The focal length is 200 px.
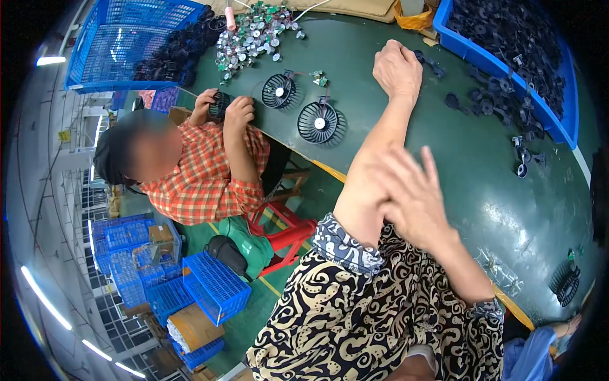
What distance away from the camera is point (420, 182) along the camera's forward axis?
231mm

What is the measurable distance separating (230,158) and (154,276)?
2755 millimetres

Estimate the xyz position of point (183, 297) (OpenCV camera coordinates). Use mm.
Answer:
(-1726, 1385, 2071)

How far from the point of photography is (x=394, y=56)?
24.0 centimetres

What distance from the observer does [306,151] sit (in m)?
0.43

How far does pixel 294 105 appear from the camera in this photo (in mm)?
426

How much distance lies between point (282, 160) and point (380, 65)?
0.68 meters

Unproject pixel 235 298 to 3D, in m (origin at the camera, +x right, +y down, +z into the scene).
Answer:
(-0.631, 0.880, 1.460)

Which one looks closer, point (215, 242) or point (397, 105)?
point (397, 105)

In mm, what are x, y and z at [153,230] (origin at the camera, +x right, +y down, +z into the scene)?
(-2073, 436, 2013)

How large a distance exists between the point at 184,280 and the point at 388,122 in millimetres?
2242

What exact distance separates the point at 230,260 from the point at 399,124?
0.91m

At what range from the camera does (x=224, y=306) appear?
4.688 ft

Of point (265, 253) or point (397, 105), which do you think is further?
point (265, 253)

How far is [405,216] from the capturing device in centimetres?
24.0

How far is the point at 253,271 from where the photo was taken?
0.88m

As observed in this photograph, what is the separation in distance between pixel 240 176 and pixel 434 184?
1.577 ft

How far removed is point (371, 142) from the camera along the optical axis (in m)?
0.26

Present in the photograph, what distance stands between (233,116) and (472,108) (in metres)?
0.53

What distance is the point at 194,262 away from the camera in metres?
1.60
